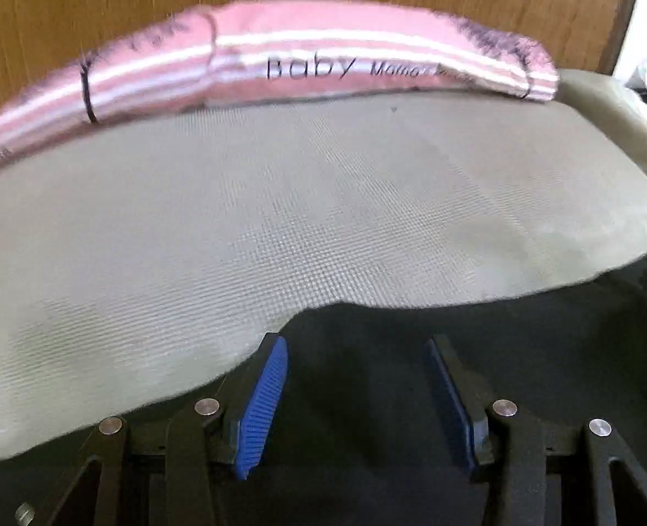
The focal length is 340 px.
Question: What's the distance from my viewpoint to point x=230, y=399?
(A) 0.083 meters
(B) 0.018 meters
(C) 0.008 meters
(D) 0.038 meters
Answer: A

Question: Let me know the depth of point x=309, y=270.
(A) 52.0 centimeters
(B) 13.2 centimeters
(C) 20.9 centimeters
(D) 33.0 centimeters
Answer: C

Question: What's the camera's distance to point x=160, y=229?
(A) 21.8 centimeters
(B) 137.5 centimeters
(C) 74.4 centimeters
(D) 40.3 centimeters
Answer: A

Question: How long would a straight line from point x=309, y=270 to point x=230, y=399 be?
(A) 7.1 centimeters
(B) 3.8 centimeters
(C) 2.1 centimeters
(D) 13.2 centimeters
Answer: D

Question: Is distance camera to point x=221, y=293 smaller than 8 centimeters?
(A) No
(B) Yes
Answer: A

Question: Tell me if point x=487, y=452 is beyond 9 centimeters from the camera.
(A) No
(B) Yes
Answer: A

